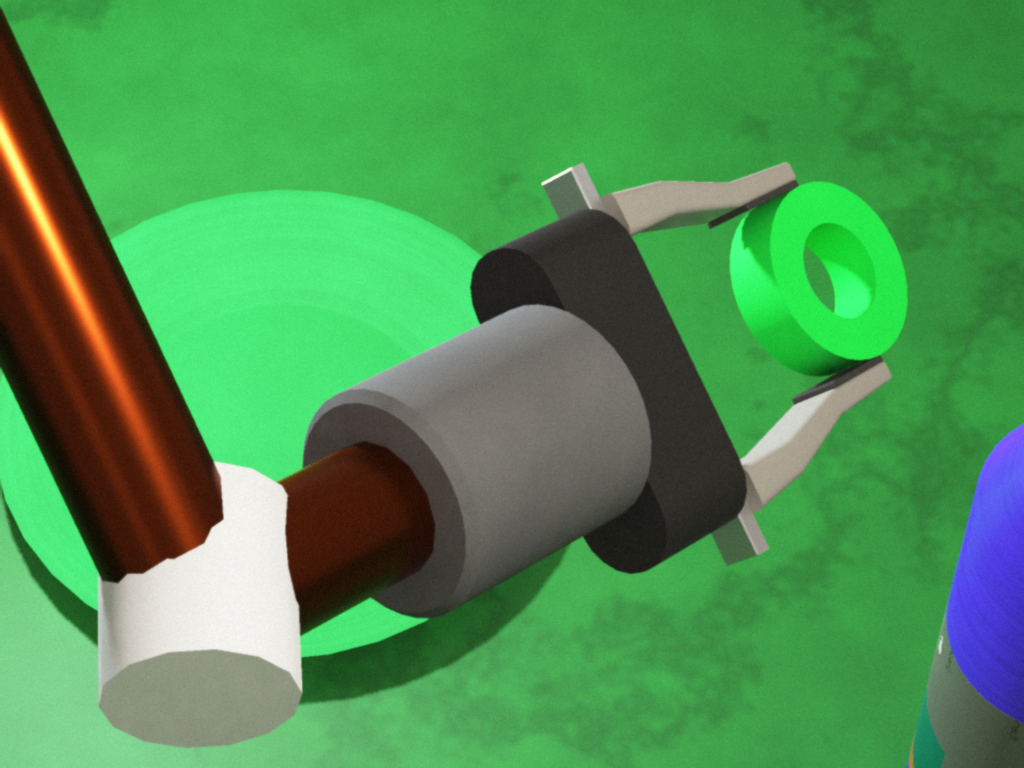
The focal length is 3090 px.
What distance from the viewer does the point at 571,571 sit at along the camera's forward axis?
1309 mm

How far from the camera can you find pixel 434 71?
1.466 meters

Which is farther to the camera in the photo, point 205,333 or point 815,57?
point 815,57

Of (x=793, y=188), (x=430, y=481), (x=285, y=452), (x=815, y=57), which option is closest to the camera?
(x=430, y=481)

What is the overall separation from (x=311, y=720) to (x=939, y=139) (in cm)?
41.9

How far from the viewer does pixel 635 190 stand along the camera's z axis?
0.936 metres

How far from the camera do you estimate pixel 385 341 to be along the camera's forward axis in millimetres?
1371

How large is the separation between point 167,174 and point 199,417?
0.460 ft

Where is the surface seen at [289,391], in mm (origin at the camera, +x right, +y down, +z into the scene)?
(-98, 3, 1355)

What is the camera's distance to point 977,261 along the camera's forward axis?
140.5cm

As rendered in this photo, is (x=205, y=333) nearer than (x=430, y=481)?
No

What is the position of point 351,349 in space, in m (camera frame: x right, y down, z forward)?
(-0.071, -0.015, 1.368)

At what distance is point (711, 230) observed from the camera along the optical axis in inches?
55.66

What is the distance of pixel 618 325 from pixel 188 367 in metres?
0.488

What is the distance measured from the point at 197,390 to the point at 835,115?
33.3 cm

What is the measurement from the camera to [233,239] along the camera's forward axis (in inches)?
54.67

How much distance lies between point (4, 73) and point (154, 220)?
60.9cm

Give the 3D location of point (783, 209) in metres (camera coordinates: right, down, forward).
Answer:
(0.086, -0.055, 0.977)

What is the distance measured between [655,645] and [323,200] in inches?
10.34

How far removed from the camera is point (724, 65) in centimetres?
147.0

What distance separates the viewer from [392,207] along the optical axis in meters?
1.392

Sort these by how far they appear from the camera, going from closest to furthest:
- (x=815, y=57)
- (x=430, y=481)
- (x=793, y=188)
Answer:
1. (x=430, y=481)
2. (x=793, y=188)
3. (x=815, y=57)

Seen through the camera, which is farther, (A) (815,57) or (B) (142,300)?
(A) (815,57)
